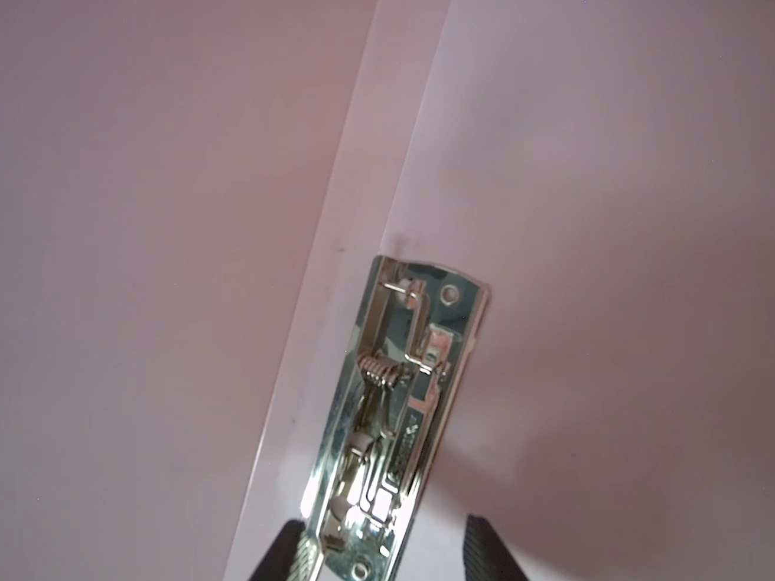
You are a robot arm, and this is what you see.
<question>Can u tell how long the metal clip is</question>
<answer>About 3.6 inches</answer>
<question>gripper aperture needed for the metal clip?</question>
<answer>About 1.3 inches</answer>
